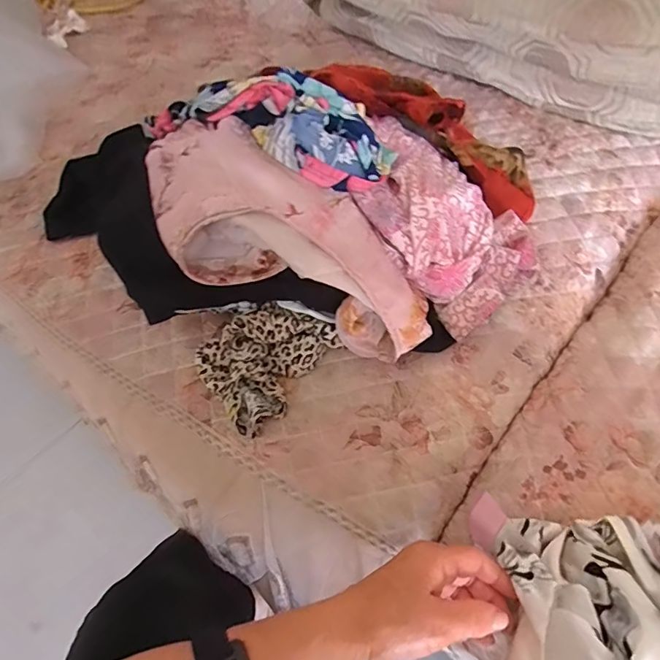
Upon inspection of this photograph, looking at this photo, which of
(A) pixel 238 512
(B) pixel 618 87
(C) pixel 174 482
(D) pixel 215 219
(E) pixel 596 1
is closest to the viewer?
(D) pixel 215 219

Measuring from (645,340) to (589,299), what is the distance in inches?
3.08

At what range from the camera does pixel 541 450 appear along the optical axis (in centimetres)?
43.0

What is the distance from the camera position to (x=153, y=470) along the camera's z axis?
0.48 m

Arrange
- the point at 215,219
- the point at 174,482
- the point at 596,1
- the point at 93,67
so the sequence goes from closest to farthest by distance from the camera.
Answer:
the point at 215,219 → the point at 174,482 → the point at 596,1 → the point at 93,67

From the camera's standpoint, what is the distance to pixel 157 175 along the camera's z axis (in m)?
0.40

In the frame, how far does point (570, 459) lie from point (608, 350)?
14.1cm

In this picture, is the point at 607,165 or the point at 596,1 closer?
the point at 596,1

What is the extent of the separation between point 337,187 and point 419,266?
106 millimetres

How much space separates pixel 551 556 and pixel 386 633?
0.15 m

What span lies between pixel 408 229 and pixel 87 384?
1.302 feet

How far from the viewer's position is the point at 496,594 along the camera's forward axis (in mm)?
329

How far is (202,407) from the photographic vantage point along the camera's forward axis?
1.503 feet

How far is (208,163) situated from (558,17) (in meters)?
0.50

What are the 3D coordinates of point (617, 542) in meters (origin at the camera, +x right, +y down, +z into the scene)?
(0.217, 0.160, 0.341)

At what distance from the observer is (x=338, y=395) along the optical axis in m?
0.45

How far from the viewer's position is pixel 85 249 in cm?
58.4

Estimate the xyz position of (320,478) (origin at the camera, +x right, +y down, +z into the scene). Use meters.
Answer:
(-0.008, 0.138, 0.420)

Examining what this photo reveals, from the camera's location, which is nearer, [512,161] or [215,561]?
[215,561]

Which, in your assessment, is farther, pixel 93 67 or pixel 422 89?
pixel 93 67

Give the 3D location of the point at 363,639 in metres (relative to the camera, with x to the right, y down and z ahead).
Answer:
(0.021, 0.188, 0.275)

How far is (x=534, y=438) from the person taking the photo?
1.444ft

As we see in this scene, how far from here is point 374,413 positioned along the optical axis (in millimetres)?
443
